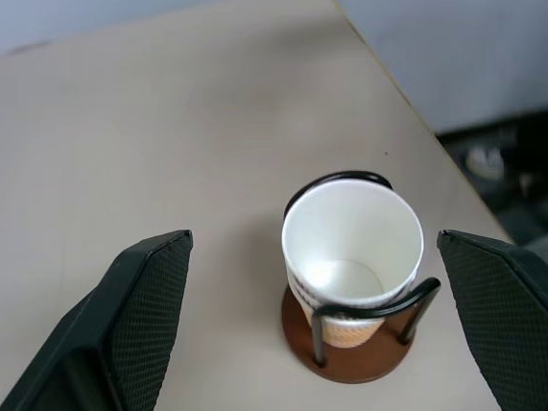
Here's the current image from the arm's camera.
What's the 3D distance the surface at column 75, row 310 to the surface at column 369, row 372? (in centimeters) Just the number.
25.5
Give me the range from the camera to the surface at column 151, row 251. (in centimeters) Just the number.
7.8
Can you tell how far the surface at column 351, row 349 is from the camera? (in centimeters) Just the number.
28.3
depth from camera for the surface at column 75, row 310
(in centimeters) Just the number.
6.5
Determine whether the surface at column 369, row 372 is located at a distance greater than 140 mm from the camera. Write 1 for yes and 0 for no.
1
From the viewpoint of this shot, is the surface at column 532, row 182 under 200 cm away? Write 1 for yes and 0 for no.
1
